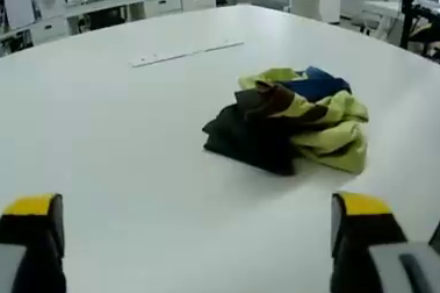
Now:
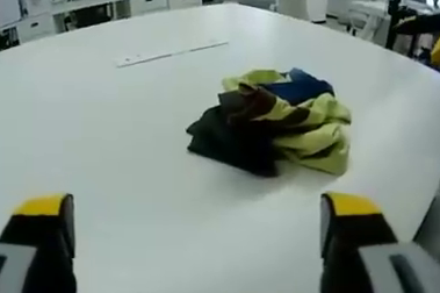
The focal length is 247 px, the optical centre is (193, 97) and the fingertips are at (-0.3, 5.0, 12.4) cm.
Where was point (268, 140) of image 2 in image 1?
[285, 138]
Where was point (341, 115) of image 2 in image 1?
[359, 113]
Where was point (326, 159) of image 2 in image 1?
[344, 158]
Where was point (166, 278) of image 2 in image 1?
[172, 276]
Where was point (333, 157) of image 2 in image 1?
[351, 155]
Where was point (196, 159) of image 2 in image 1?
[212, 158]
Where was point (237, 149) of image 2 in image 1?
[254, 147]
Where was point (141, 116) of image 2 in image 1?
[154, 116]
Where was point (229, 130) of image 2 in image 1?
[246, 128]
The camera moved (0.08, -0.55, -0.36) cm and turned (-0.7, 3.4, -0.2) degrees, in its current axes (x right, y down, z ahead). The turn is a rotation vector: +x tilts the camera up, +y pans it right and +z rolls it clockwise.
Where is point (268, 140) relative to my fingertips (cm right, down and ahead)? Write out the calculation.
Match in image 1: (285, 138)
Lens distortion: small
With the camera's turn undone = (285, 138) rotated by (0.7, -3.4, 0.2) degrees = (268, 134)
Parallax in y = 134 - 140 = -6 px, too small to triangulate
Depth ≈ 26.0 cm
Right of the camera ≈ 8.2 cm
Down from the camera ≈ 4.8 cm
From the fingertips = (right, down, depth) - fingertips = (8.2, 4.8, 26.0) - (-0.3, 5.0, 12.4) = (8.5, -0.2, 13.6) cm
Between the fingers? no
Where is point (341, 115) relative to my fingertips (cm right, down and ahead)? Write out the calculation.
Match in image 1: (359, 113)
Lens distortion: too large to triangulate
Depth ≈ 25.6 cm
Right of the camera ≈ 17.7 cm
Down from the camera ≈ 2.2 cm
From the fingertips = (right, down, depth) - fingertips = (17.7, 2.2, 25.6) - (-0.3, 5.0, 12.4) = (18.0, -2.8, 13.2) cm
Between the fingers? no
